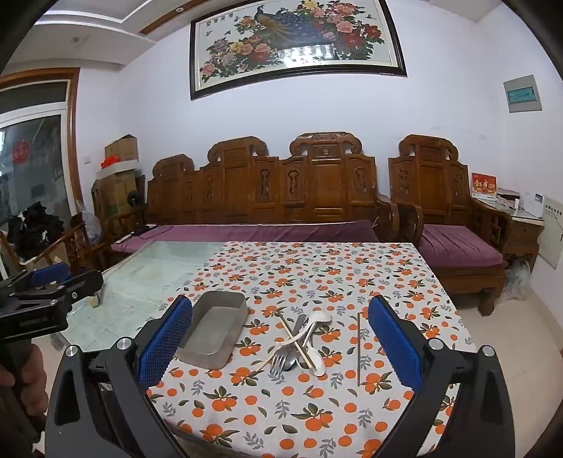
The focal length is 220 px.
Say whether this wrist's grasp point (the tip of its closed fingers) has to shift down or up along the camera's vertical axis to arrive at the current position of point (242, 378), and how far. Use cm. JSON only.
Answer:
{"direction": "down", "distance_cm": 23.3}

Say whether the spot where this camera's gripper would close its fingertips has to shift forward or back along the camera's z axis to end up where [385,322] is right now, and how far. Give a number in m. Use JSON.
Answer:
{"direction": "back", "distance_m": 0.035}

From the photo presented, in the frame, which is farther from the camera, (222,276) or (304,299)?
(222,276)

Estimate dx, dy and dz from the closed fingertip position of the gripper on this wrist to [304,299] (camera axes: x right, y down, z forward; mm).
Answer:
(65, 132, 445)

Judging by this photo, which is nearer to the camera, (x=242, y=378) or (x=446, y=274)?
(x=242, y=378)

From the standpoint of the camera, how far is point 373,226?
134.6cm

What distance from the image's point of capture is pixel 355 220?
4.773 feet

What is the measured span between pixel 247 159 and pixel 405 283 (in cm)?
142.8

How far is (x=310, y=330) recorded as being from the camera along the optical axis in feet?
1.422

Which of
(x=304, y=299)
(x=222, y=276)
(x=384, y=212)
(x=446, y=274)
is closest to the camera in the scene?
(x=304, y=299)

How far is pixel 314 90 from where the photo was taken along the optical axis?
4.366 ft

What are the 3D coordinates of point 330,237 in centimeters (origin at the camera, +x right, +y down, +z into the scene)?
(29.7, -0.3, 125.1)

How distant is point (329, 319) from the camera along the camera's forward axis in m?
0.470

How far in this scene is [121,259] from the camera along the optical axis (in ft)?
4.695

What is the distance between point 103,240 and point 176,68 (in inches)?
71.82

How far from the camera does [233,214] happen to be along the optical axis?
1699 mm

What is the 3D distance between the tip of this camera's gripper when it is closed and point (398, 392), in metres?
0.346

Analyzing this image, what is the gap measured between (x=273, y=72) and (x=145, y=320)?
5.811 ft

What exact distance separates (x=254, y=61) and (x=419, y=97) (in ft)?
4.372

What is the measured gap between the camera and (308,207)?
1.537m

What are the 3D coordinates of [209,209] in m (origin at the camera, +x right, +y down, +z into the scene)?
(-0.597, -0.242, 1.754)

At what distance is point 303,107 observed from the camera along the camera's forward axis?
1.401 metres

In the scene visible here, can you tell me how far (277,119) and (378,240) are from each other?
1137 mm

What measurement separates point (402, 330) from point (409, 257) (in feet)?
2.542

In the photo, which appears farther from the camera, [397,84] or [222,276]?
[397,84]

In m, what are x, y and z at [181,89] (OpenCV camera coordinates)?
(-0.938, -1.408, 1.544)

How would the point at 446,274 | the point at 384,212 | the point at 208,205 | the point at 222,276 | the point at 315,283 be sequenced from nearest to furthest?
the point at 315,283 → the point at 222,276 → the point at 446,274 → the point at 384,212 → the point at 208,205
